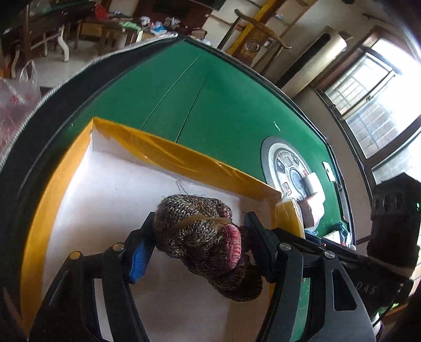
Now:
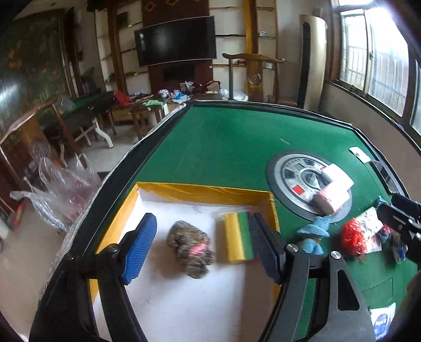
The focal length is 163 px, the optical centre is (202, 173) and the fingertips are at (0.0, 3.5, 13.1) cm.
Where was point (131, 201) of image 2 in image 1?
[81, 147]
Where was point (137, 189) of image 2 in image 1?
[91, 129]
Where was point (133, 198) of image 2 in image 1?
[84, 144]
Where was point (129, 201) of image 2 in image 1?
[78, 146]
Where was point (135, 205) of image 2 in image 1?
[84, 156]
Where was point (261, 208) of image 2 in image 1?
[263, 205]
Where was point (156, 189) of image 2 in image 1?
[125, 139]
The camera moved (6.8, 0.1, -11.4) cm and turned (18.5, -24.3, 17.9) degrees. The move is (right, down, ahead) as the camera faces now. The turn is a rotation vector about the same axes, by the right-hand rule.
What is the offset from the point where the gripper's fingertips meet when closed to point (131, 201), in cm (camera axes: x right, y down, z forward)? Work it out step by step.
In image 1: (81, 147)
Lens distortion: too large to triangulate
Depth: about 24.5 cm
Right of the camera: about -11.5 cm
Down from the camera: about 4.5 cm
From the fingertips = (right, down, depth) - fingertips = (-11.5, 4.5, 24.5) - (0.0, 3.5, 13.1) = (-11.5, 1.0, 11.4) cm
Between the fingers? no
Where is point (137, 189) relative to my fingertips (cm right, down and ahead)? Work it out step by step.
In image 1: (91, 129)
Lens distortion: too large to triangulate
Depth: about 26.1 cm
Right of the camera: about -11.1 cm
Down from the camera: about 2.7 cm
From the fingertips = (right, down, depth) - fingertips = (-11.1, 2.7, 26.1) - (0.0, 3.5, 13.1) = (-11.1, -0.8, 13.0) cm
Between the fingers? no
